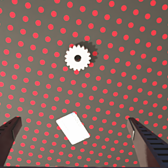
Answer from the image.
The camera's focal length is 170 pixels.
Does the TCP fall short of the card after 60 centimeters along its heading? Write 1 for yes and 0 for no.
0
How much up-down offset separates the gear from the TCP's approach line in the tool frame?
Up 1.6 centimeters.
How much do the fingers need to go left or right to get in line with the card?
Left 1.8 centimeters.
